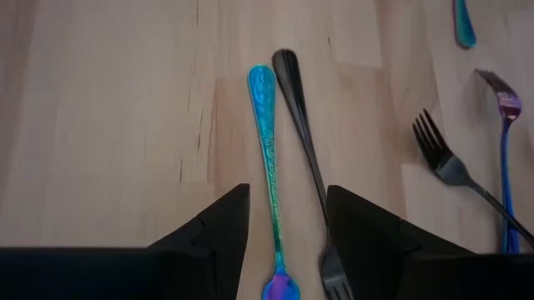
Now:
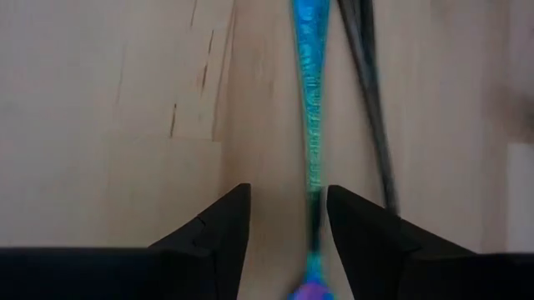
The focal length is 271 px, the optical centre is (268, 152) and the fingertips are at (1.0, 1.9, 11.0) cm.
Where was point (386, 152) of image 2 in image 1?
[321, 184]
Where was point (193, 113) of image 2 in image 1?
[193, 165]
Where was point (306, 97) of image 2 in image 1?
[265, 151]
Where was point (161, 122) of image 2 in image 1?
[173, 174]
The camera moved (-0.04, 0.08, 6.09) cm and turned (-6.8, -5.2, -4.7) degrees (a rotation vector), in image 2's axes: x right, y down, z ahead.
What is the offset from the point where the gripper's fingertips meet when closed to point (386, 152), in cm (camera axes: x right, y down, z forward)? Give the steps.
In image 1: (321, 184)
Lens distortion: small
Corrected for the turn = (321, 184) rotated by (6.8, 5.2, 4.7) degrees = (345, 157)
Disparity in x = 345 − 386 = -41 px
Pixels from centre = 345 − 268 = 77 px
Depth = (focal length × move right − pixels from centre × move ahead) / disparity = (271 × (-0.04) − 77 × 6.09) / (-41) = (-10.84 − 468.93) / (-41) = -479.77 / (-41) = 11.7 cm
Right of the camera = (x − centre x) × depth / focal length = (386 − 268) × 11.7 / 271 = 5.1 cm
Down from the camera = (y − centre y) × depth / focal length = (152 − 152) × 11.7 / 271 = 0.0 cm
Offset = (right, down, depth) − fingertips = (5.1, 0.0, 11.7) − (1.0, 1.9, 11.0) = (4.1, -1.9, 0.7) cm
Between the fingers? maybe
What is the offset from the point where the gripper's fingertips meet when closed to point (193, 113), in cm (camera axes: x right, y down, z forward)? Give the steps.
In image 1: (193, 165)
Lens distortion: small
Corrected for the turn = (193, 165) rotated by (6.8, 5.2, 4.7) degrees = (219, 128)
Disparity in x = 219 − 193 = 26 px
Pixels from centre = 219 − 268 = -49 px
Depth = (focal length × move right − pixels from centre × move ahead) / disparity = (271 × (-0.04) − (-49) × 6.09) / 26 = (-10.84 − (-298.41)) / 26 = 287.57 / 26 = 11.1 cm
Right of the camera = (x − centre x) × depth / focal length = (193 − 268) × 11.1 / 271 = -3.1 cm
Down from the camera = (y − centre y) × depth / focal length = (113 − 152) × 11.1 / 271 = -1.6 cm
Offset = (right, down, depth) − fingertips = (-3.1, -1.6, 11.1) − (1.0, 1.9, 11.0) = (-4.1, -3.5, 0.1) cm
Between the fingers? no
